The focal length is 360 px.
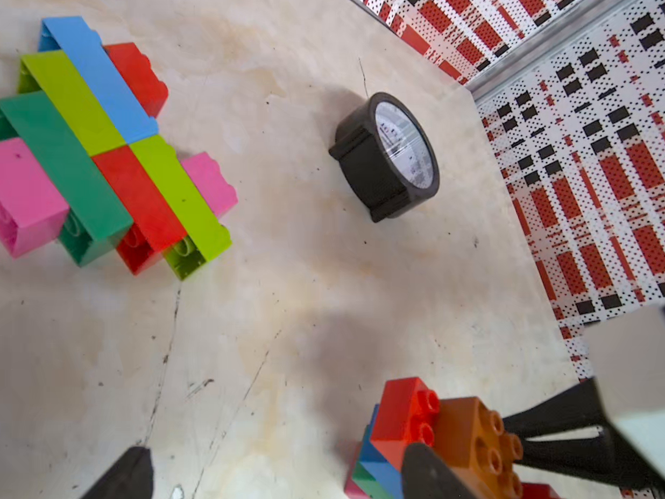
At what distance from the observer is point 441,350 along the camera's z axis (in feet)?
1.16

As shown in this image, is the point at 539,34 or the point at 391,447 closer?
the point at 391,447

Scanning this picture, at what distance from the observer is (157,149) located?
16.8 centimetres

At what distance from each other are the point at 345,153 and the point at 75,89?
0.728 ft

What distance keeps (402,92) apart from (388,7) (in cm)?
18.3

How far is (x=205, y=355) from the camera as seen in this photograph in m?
0.18

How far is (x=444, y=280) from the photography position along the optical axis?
0.40 m

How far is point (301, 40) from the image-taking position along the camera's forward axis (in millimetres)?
368

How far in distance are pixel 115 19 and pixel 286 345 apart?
0.22m

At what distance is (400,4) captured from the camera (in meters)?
0.60

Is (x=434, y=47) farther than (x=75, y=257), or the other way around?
(x=434, y=47)

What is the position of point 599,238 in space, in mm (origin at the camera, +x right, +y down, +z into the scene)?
(421, -15, 666)

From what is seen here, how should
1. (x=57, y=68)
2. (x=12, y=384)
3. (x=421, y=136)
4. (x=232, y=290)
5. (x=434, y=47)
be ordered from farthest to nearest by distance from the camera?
(x=434, y=47) → (x=421, y=136) → (x=232, y=290) → (x=57, y=68) → (x=12, y=384)

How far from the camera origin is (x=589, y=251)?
0.67 m

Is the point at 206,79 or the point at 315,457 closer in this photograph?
the point at 315,457

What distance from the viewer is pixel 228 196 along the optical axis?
192mm

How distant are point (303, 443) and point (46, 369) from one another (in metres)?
0.14

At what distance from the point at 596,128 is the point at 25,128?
79.1 centimetres

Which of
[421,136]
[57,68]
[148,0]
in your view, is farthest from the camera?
[421,136]

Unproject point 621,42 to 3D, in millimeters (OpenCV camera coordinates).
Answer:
(451, -310, 671)

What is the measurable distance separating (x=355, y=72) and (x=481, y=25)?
374 millimetres

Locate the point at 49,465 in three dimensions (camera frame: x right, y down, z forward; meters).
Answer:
(-0.109, 0.078, 0.122)

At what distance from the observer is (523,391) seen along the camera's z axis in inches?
17.56
